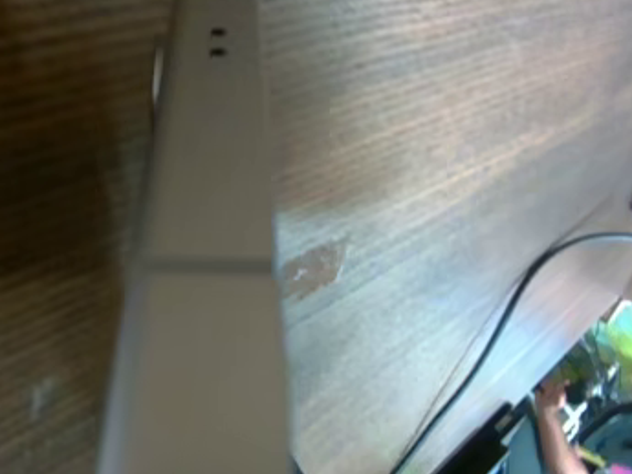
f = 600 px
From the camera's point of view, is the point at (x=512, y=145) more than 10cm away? yep
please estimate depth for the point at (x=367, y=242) It's about 17cm away.
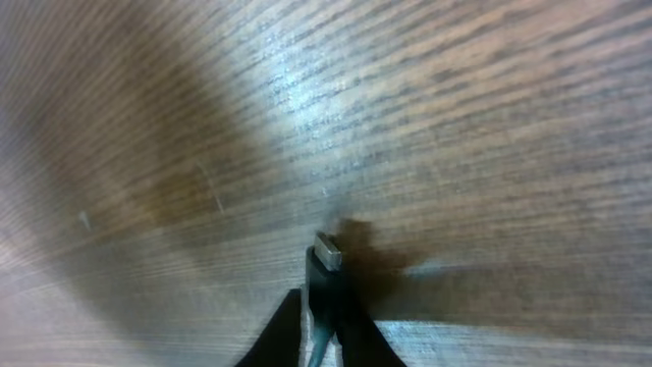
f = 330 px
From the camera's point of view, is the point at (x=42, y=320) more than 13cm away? yep
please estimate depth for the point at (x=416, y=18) It's about 6cm away.
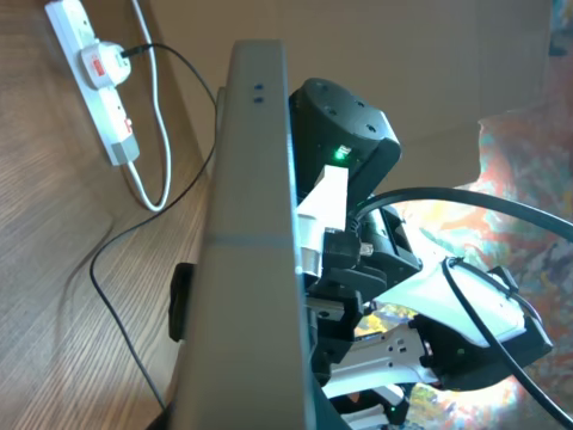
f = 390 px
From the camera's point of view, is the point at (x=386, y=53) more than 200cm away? nope
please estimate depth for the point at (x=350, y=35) It's about 82cm away.
